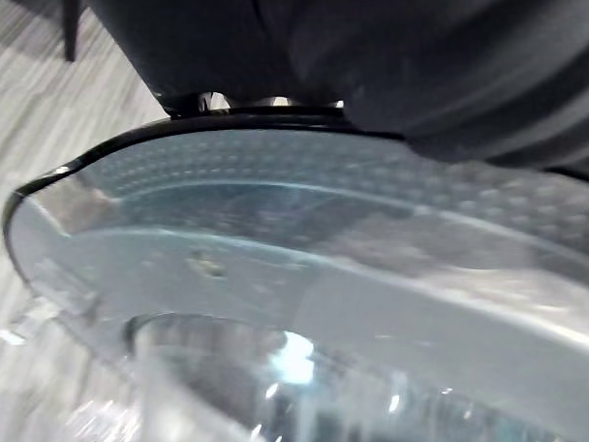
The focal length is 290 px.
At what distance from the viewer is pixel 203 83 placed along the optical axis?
0.227 feet

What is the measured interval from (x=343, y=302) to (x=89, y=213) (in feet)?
0.275

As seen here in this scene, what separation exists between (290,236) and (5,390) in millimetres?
543

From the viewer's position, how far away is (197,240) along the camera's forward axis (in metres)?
0.078

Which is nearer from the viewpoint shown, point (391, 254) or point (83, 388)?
point (391, 254)

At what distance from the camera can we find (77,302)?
0.413ft

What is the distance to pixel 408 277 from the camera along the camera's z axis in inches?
2.70

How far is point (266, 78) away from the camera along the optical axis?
6.2 centimetres

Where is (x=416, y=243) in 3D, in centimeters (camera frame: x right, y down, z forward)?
(2.8, 0.5, 6.7)

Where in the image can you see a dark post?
(69, 27)

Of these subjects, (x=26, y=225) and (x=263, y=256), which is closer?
(x=263, y=256)

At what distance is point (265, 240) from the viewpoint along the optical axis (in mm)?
72

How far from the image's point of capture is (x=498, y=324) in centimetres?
6.4

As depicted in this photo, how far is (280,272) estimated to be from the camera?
76mm

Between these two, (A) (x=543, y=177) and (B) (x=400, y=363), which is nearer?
(A) (x=543, y=177)

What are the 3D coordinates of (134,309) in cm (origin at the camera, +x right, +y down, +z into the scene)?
(-6.4, 3.6, 11.7)

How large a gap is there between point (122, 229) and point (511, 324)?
104 millimetres
